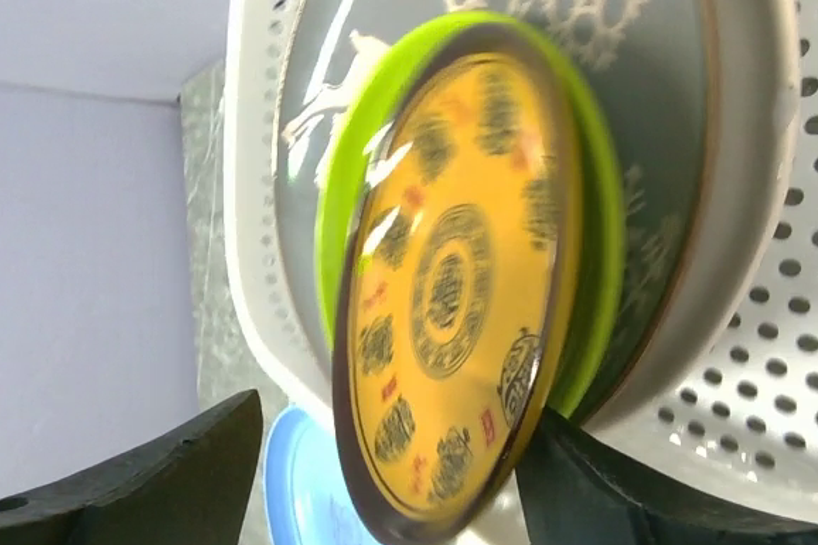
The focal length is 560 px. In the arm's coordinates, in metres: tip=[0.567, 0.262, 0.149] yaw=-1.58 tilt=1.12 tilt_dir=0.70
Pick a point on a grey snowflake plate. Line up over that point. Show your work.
Grey snowflake plate: at (644, 57)
Where the gripper would land: (430, 397)
Offset right in the picture ≈ 0.043 m
Offset up in the picture ≈ 0.086 m
Picture right, in the arm's axes = (cos(yaw), sin(yaw)) = (cos(-1.58), sin(-1.58)) = (-0.009, -1.000)
Picture up, in the arm's axes = (-sin(yaw), cos(yaw)) = (1.000, -0.009)
Move = offset right × picture right + offset up × picture up = 0.043 × (-0.009, -1.000) + 0.086 × (1.000, -0.009) = (0.086, -0.044) m
Target = tip + move = (0.567, 0.262) + (0.086, -0.044) = (0.653, 0.218) m
Distance to move = √(0.086² + (-0.044)²) = 0.097 m
Lined up before moving (within 0.02 m)? 0.097 ≥ 0.02, so no
